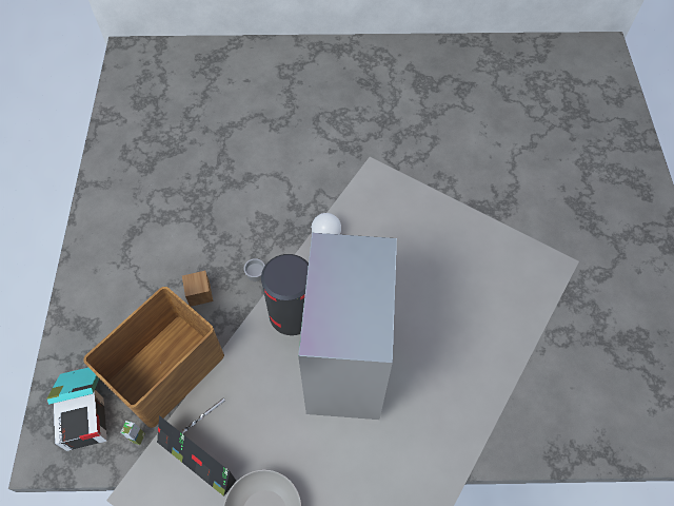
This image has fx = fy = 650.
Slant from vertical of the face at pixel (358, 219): 90°
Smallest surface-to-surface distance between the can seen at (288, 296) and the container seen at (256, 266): 4.1 centimetres
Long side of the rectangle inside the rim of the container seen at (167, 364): 12.9 centimetres
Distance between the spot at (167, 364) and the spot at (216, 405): 9.1 centimetres
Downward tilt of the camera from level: 60°
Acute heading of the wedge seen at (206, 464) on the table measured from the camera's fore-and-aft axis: 55°
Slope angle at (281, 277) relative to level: 0°
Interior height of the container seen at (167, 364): 9.0 centimetres
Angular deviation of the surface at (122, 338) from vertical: 0°
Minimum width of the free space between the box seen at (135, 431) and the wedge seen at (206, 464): 1.9 centimetres
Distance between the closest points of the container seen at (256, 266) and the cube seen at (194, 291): 5.2 centimetres
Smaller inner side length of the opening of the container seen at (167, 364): 8.9 centimetres
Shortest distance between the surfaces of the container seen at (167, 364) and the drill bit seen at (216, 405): 3.0 centimetres
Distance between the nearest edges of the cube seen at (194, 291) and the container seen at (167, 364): 1.8 centimetres
